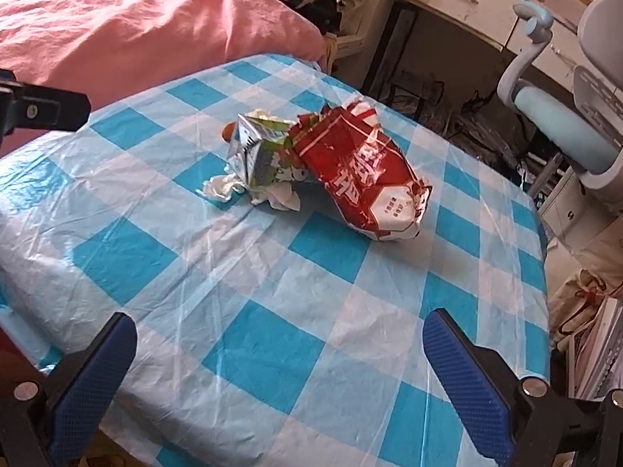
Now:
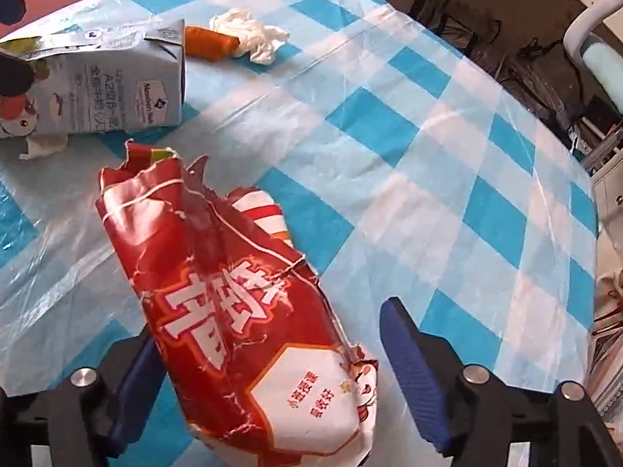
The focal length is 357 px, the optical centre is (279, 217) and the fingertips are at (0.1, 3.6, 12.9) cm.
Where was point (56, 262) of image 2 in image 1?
[197, 271]
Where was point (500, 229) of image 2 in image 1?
[461, 237]
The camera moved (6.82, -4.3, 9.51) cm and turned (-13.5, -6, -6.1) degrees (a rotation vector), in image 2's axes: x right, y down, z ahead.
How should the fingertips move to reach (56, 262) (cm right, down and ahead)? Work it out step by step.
In image 1: (197, 271)
Lens distortion: too large to triangulate
Estimated depth ≈ 13.2 cm
Right of the camera ≈ -9.7 cm
Down from the camera ≈ 2.0 cm
Offset = (right, down, depth) − fingertips = (-9.7, 2.0, 13.2) − (0.1, 3.6, 12.9) = (-9.8, -1.6, 0.3) cm
Between the fingers? no
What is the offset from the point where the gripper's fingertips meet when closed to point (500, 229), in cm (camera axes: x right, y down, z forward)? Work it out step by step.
In image 1: (461, 237)
Lens distortion: noticeable, but triangulation still works here
Without the rotation = (461, 237) rotated by (13.5, 6, 6.1) degrees = (514, 174)
Parallax in y = 174 − 229 = -55 px
Pixels from centre = 174 − 217 = -43 px
Depth = (focal length × move down − pixels from centre × move ahead) ÷ parallax = (357 × (-4.3) − (-43) × 9.51) ÷ (-55) = (-1535.1 − (-408.93)) ÷ (-55) = -1126.17 ÷ (-55) = 20.5 cm
Right of the camera ≈ 14.7 cm
Down from the camera ≈ 0.8 cm
Offset = (right, down, depth) − fingertips = (14.7, 0.8, 20.5) − (0.1, 3.6, 12.9) = (14.6, -2.8, 7.6) cm
Between the fingers? no
